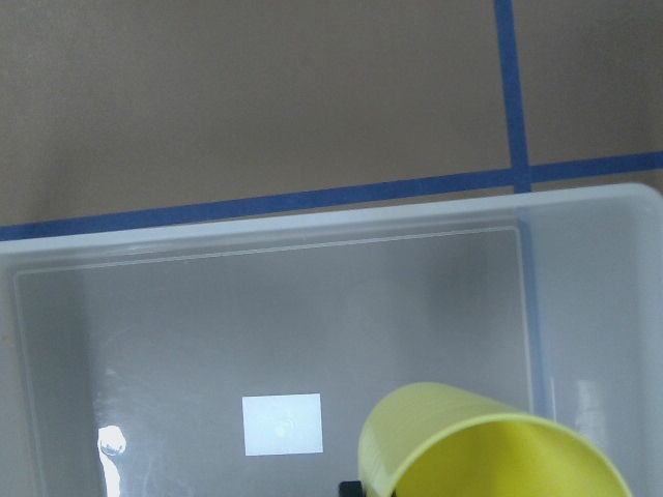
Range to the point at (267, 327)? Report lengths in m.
Roughly 0.279 m from the viewpoint.
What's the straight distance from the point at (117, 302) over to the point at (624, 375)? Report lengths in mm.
I get 297 mm.
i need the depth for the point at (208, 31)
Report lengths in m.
0.270 m, roughly.
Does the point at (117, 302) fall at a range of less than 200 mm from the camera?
No
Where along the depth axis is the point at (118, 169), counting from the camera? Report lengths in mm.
It's roughly 274 mm from the lens.
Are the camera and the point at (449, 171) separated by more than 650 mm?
No
